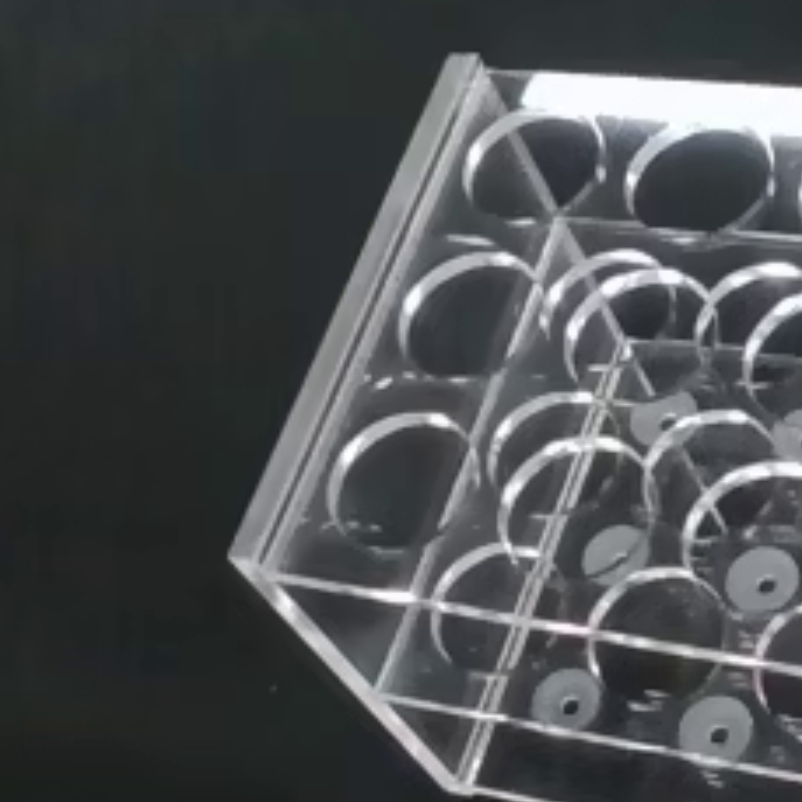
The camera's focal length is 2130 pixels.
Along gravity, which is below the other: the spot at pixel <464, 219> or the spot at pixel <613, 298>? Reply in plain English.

The one that's lower is the spot at pixel <613, 298>.

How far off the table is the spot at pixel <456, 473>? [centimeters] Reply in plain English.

Relative to the table, the height of the spot at pixel <456, 473> is 4.4 cm.

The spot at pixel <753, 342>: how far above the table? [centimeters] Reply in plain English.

Relative to the table, the height of the spot at pixel <753, 342> is 1.6 cm.

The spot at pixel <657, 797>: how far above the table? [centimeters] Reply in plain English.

The spot at pixel <657, 797> is 0.0 cm above the table.

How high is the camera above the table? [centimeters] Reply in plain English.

The lens's height over the table is 27.5 cm.

